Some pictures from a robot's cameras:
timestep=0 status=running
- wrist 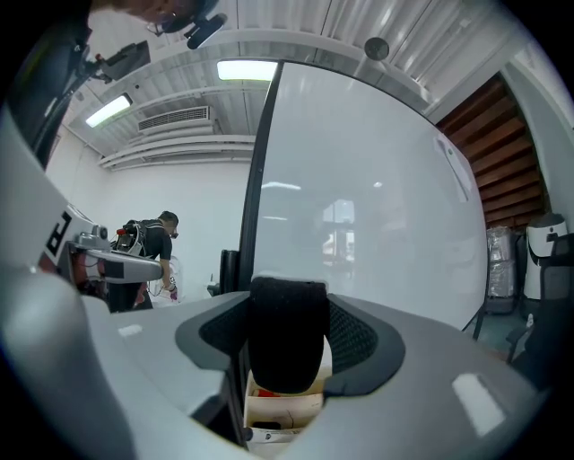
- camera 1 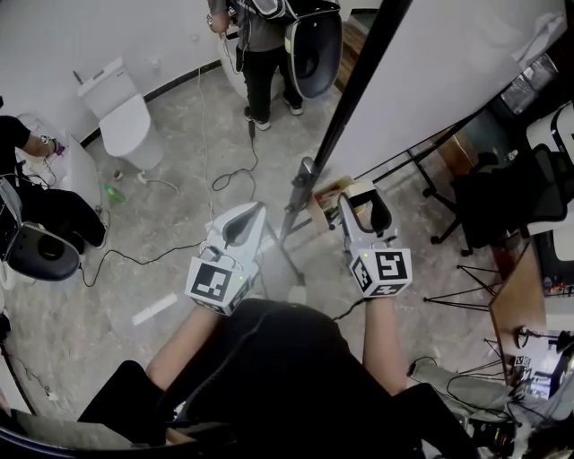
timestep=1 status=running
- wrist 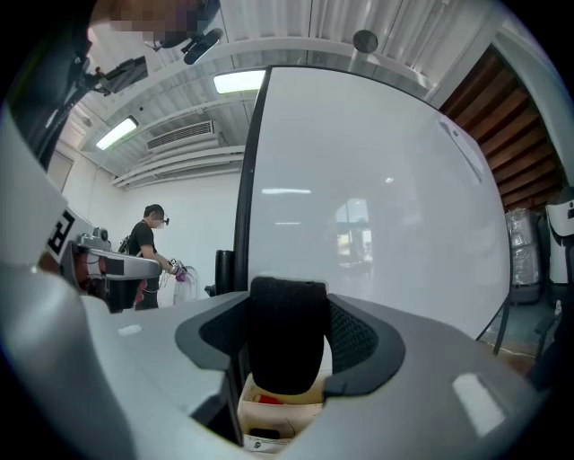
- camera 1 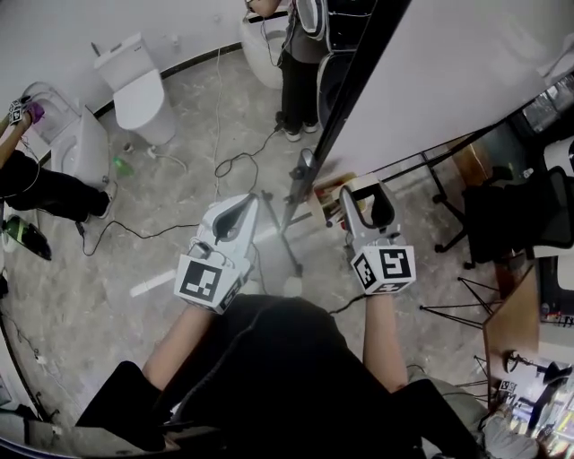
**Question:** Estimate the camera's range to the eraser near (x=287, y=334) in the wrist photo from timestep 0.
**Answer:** 0.092 m.

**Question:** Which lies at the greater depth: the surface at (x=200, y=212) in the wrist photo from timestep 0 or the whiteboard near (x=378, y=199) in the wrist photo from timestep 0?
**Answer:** The surface at (x=200, y=212) in the wrist photo from timestep 0.

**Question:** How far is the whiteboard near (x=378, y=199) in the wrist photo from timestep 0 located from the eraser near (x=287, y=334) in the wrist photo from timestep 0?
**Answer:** 0.244 m.

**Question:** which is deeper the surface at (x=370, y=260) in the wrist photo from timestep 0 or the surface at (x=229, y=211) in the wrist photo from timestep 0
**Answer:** The surface at (x=229, y=211) in the wrist photo from timestep 0.

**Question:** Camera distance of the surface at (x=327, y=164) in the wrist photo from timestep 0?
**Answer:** 0.207 m.

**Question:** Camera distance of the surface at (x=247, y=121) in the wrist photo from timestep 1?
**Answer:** 1.542 m.

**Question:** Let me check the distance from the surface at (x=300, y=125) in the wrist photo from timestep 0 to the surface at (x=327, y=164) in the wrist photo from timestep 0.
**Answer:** 0.094 m.

